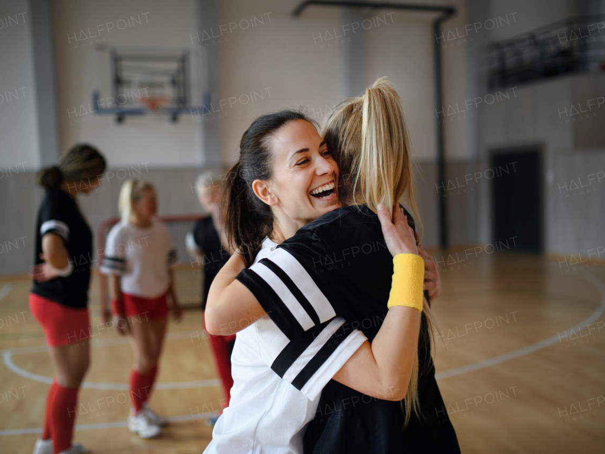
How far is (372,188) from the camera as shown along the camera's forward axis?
1048 millimetres

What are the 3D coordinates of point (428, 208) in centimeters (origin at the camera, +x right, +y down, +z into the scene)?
(298, -43, 1169)

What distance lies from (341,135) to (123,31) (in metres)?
9.93

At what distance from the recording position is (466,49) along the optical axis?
11.7 m

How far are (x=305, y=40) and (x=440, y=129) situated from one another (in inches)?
149

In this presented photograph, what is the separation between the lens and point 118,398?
374 cm

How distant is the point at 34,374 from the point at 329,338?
13.9 feet

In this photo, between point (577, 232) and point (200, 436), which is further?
point (577, 232)

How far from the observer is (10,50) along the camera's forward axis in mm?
9081

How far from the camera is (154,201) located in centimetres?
362

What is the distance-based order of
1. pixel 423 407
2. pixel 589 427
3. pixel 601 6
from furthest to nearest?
pixel 601 6 > pixel 589 427 > pixel 423 407

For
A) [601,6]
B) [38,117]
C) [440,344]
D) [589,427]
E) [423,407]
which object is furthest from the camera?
[601,6]

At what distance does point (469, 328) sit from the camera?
511cm

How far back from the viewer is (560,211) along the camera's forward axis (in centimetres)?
960

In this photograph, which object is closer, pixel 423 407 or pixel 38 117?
pixel 423 407

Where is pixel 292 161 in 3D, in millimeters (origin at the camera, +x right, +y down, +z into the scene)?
(-21, -147, 1102)

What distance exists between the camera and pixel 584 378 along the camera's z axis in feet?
12.0

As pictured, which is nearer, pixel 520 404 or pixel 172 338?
pixel 520 404

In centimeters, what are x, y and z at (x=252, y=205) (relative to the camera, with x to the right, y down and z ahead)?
(-13, -5, 127)

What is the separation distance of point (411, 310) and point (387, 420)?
9.9 inches

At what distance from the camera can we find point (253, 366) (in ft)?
3.44

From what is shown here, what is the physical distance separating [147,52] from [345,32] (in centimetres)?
427

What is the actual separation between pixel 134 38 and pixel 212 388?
815 cm
